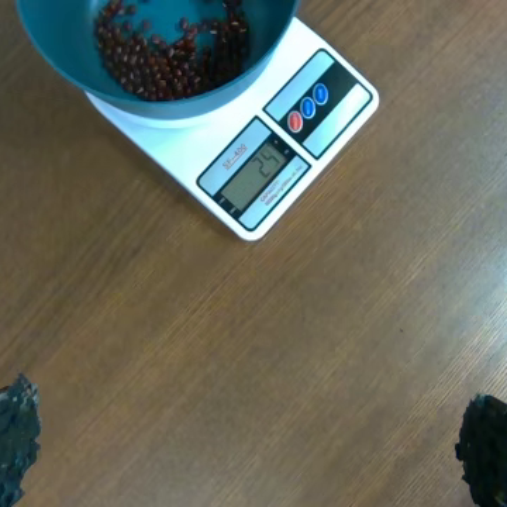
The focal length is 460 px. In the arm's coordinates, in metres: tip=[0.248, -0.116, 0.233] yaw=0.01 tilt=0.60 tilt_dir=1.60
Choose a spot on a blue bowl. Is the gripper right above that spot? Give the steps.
Blue bowl: pixel (57, 20)
Spot straight below the gripper: (260, 348)
Gap right in the image: about -0.131 m
Gap up in the image: about 0.209 m
Image right, in the arm's axes = (cos(yaw), sin(yaw)) = (cos(0.01), sin(0.01)) = (1.000, 0.010)
Image up, in the arm's axes = (-sin(yaw), cos(yaw)) = (-0.010, 1.000)
Move = gap right * image right + gap up * image up = -0.131 * (1.000, 0.010) + 0.209 * (-0.010, 1.000) = (-0.133, 0.208) m
Goal = tip + move = (0.248, -0.116) + (-0.133, 0.208) = (0.115, 0.092) m
Length of the move = sqrt((-0.133)^2 + 0.208^2) = 0.247 m
Lined up (within 0.02 m)? 0.247 >= 0.02, so no
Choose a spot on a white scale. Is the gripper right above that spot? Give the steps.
White scale: pixel (245, 154)
Spot straight below the gripper: (260, 348)
Gap right in the image: about -0.012 m
Gap up in the image: about 0.141 m
Image right, in the arm's axes = (cos(yaw), sin(yaw)) = (cos(0.01), sin(0.01)) = (1.000, 0.010)
Image up, in the arm's axes = (-sin(yaw), cos(yaw)) = (-0.010, 1.000)
Move = gap right * image right + gap up * image up = -0.012 * (1.000, 0.010) + 0.141 * (-0.010, 1.000) = (-0.013, 0.141) m
Goal = tip + move = (0.248, -0.116) + (-0.013, 0.141) = (0.235, 0.025) m
Length of the move = sqrt((-0.013)^2 + 0.141^2) = 0.142 m
Lined up (within 0.02 m)? 0.142 >= 0.02, so no
